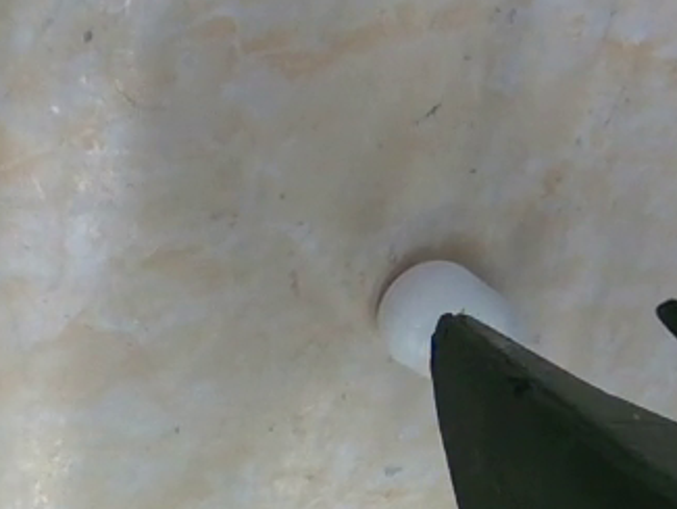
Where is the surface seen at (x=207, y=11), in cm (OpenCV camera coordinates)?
(-3.5, -6.5, 23.8)

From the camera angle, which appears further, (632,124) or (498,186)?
(632,124)

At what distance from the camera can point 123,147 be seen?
9.56 inches

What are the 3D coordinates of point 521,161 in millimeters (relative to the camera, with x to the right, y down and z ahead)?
(63, -33, 336)

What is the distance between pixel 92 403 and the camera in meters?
0.279

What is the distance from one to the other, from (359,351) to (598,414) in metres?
0.231

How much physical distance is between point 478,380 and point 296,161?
156 mm

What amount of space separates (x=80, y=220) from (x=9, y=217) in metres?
0.021

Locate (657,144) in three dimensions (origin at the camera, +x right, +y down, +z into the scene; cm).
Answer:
(12.1, -4.3, 37.5)

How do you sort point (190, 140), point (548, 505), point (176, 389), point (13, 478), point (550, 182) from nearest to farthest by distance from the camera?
point (548, 505) < point (190, 140) < point (13, 478) < point (176, 389) < point (550, 182)

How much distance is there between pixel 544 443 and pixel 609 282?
304 millimetres

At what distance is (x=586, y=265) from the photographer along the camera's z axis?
0.387 m

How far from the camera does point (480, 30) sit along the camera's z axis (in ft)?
0.971

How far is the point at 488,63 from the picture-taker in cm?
30.5

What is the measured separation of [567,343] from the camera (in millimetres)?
407

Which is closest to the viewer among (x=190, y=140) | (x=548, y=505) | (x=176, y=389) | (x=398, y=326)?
(x=548, y=505)

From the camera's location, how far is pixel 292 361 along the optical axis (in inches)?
12.62

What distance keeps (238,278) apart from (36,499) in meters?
0.098

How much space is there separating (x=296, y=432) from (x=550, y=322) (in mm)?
121

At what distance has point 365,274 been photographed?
0.319m

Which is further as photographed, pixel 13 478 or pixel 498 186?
pixel 498 186

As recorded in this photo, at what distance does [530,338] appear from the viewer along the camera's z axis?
0.391m
